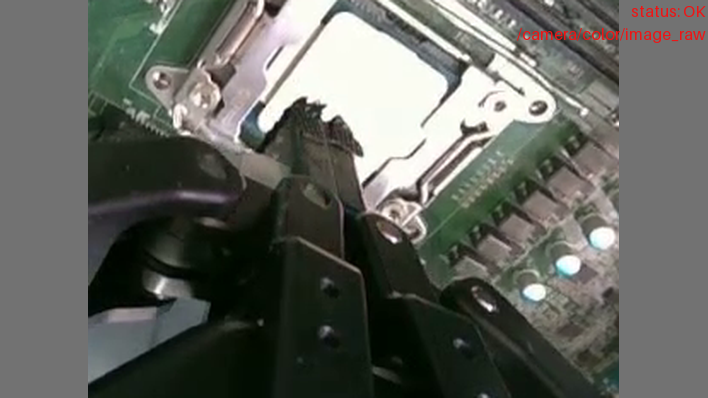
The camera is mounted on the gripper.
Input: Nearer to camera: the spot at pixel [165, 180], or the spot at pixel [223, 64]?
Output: spot at pixel [165, 180]
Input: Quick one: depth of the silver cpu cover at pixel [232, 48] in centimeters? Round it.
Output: 18
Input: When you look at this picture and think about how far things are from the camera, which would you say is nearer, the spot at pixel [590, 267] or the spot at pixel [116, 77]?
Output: spot at pixel [116, 77]
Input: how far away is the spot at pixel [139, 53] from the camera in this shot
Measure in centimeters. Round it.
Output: 19
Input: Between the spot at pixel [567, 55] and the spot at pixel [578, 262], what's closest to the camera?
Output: spot at pixel [567, 55]
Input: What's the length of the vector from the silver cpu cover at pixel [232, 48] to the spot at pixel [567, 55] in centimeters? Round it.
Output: 9
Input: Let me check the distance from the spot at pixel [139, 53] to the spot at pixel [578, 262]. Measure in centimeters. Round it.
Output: 15
